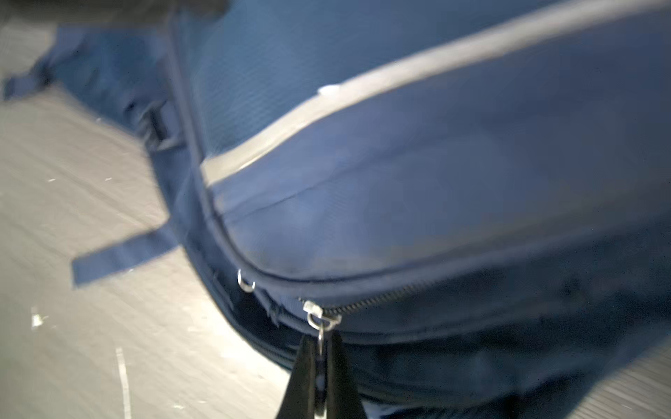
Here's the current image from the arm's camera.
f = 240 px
Pixel column 195, row 399 and pixel column 65, row 372: distance (millimeters)? Leave out the unit.
=> 138
For pixel column 195, row 399 and pixel column 297, row 395, whose distance to the camera is larger?
=> pixel column 195, row 399
depth from camera for pixel column 65, row 372
Measure in millimeters. Leave out the unit.
=> 218
If I'm looking through this camera, how far away is pixel column 65, row 163 (millimeters)? Leave out the unit.
=> 236
Depth reading at pixel column 120, row 225 (millimeters)? Leave out the unit.
=> 218
Could you tell me how far apart pixel column 120, row 225 and pixel column 54, row 99 really are (millimeters)? Leave out the unit.
=> 155
How far away does pixel column 54, row 99 sit from the point where this was shot (millimeters)? Leave out the unit.
=> 244
